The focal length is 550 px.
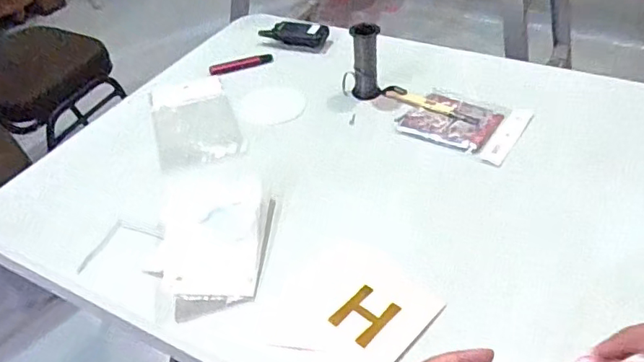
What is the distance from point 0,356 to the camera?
1.451 meters

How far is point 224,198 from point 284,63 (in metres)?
0.401

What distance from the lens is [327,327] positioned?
60.7 cm

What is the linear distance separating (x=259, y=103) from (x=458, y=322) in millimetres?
525

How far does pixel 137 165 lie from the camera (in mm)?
834

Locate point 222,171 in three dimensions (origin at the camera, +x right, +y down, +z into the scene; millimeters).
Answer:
(-145, -13, 800)

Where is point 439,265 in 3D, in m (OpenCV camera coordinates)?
(0.142, 0.102, 0.662)

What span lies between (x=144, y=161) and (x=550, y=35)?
3.934ft

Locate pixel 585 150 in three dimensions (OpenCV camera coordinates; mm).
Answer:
(380, -44, 792)

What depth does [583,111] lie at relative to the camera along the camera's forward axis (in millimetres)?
862

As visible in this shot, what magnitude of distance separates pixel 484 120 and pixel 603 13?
1.866 m

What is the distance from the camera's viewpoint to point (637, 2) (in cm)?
229.0

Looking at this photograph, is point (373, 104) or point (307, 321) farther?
point (373, 104)

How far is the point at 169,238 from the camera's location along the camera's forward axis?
677 millimetres

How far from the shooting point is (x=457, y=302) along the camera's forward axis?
61.8cm

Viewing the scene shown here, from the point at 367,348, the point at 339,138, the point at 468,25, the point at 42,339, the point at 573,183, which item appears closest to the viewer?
the point at 367,348

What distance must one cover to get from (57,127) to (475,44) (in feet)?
6.252

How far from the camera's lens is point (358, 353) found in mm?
581

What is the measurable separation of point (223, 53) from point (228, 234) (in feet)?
1.670

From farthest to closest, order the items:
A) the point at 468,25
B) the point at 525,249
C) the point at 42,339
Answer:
the point at 468,25 > the point at 42,339 > the point at 525,249

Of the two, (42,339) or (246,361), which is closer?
(246,361)

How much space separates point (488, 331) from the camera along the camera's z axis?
0.587 metres
